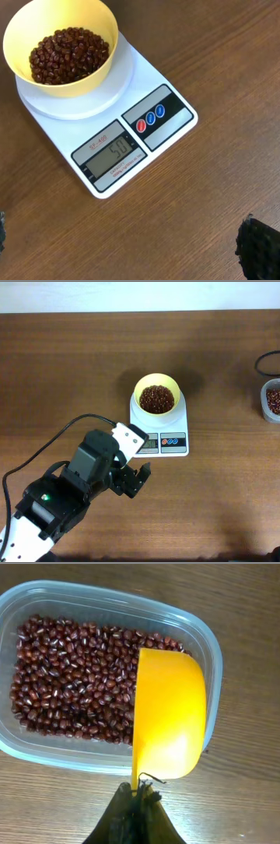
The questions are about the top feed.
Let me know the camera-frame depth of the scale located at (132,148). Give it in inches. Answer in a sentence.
The scale located at (132,148) sits 11.3 in from the camera.
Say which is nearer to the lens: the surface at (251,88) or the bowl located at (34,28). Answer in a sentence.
Between the surface at (251,88) and the bowl located at (34,28), the one closer to the camera is the bowl located at (34,28).
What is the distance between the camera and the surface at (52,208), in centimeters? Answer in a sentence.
The camera sees the surface at (52,208) at a depth of 28.0 cm.
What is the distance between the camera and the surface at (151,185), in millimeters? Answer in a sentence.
In camera coordinates, the surface at (151,185) has a depth of 291 mm.
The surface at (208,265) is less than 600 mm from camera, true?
yes
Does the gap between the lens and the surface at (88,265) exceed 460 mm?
no
